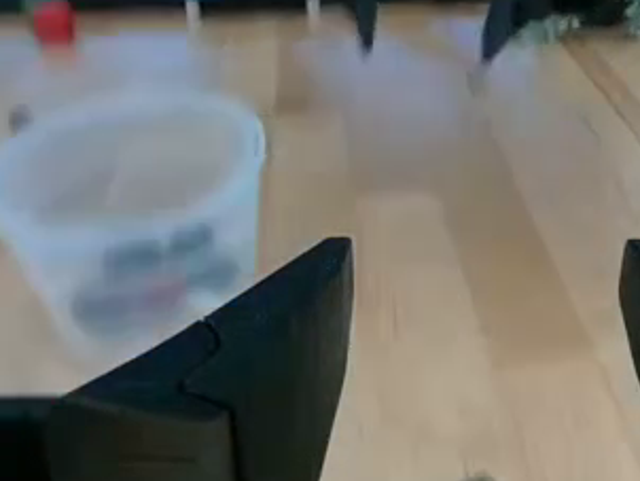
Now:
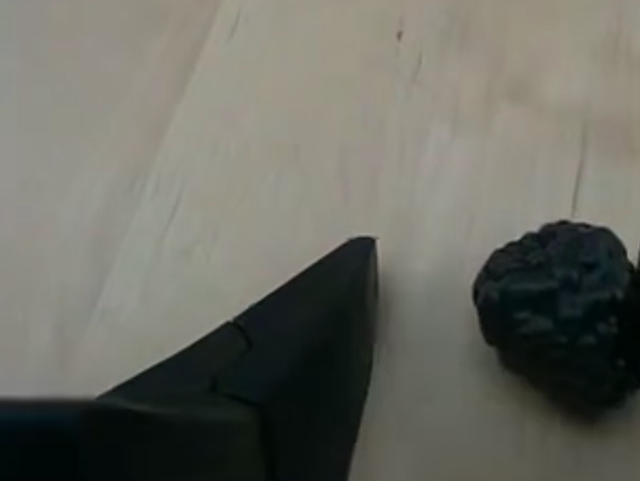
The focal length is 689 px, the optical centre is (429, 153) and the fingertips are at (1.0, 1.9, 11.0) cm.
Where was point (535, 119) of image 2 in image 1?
[437, 447]
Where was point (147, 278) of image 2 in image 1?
out of view
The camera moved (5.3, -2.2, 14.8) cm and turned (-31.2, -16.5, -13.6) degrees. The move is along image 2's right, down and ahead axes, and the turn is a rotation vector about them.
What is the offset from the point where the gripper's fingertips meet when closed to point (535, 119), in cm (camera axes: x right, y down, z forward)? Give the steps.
Same point in image 1: (437, 447)
Lens distortion: small
Corrected for the turn = (437, 447) rotated by (31.2, 16.5, 13.6) degrees = (613, 77)
Parallax in x = 613 - 535 = 78 px
Pixels from centre = 613 - 429 = 184 px
Depth = (focal length * move right - pixels from centre * move ahead) / parallax = (689 * 5.3 - 184 * 14.8) / 78 = (3651.7 - 2723.2) / 78 = 928.5 / 78 = 11.9 cm
Right of the camera = (x - centre x) * depth / focal length = (535 - 429) * 11.9 / 689 = 1.8 cm
Down from the camera = (y - centre y) * depth / focal length = (119 - 153) * 11.9 / 689 = -0.6 cm
Offset = (right, down, depth) - fingertips = (1.8, -0.6, 11.9) - (1.0, 1.9, 11.0) = (0.8, -2.5, 0.9) cm
Between the fingers? no
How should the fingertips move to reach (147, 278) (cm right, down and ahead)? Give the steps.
Same point in image 1: out of view, so can't triangulate
Depth by eye ~ 10.8 cm
Right of the camera = (x - centre x) * depth / focal length = (147 - 429) * 10.8 / 689 = -4.4 cm
Down from the camera = (y - centre y) * depth / focal length = (278 - 153) * 10.8 / 689 = 2.0 cm
Offset = (right, down, depth) - fingertips = (-4.4, 2.0, 10.8) - (1.0, 1.9, 11.0) = (-5.4, 0.1, -0.2) cm
Between the fingers? no
